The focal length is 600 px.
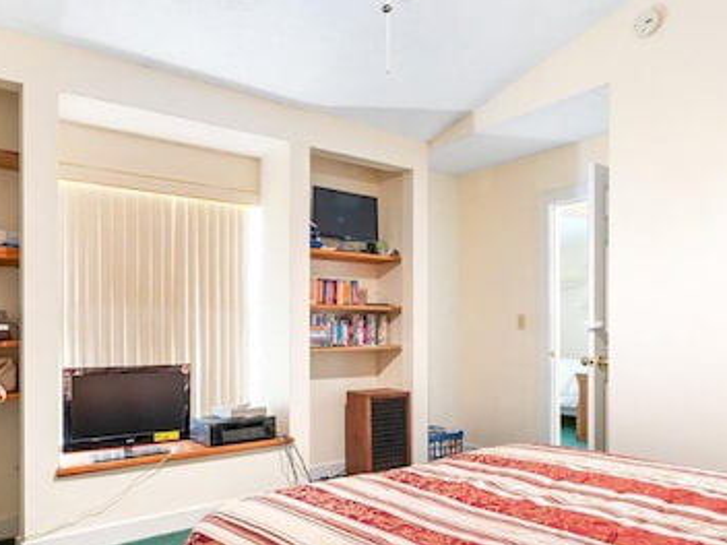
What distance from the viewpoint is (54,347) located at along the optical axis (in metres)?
2.77

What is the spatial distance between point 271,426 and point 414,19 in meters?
2.43

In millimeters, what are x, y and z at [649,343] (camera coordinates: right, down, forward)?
(1518, 397, 3303)

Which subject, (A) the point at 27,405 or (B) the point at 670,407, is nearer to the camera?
(A) the point at 27,405

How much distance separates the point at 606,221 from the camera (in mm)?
3737

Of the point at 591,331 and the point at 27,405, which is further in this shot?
the point at 591,331

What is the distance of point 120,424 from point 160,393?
0.90ft

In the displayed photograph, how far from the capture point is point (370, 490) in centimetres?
168

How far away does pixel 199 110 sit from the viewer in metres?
3.37

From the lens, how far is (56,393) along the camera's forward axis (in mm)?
2760

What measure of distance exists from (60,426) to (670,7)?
3.79 m

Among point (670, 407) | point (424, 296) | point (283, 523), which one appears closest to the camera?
point (283, 523)

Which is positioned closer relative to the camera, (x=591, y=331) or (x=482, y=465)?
(x=482, y=465)

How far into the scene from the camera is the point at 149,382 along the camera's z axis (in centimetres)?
324

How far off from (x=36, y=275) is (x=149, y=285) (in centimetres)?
81

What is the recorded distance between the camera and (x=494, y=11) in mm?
3390

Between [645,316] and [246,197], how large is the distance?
8.10 ft

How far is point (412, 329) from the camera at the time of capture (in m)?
4.35

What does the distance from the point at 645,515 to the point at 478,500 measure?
1.33 feet

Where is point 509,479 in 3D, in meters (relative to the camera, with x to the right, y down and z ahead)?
(0.44, 0.64, 1.80)

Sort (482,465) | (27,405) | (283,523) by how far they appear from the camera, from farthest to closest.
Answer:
1. (27,405)
2. (482,465)
3. (283,523)

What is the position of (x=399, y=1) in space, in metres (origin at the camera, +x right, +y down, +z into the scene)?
(0.16, -1.34, 3.13)

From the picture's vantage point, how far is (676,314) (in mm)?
3208
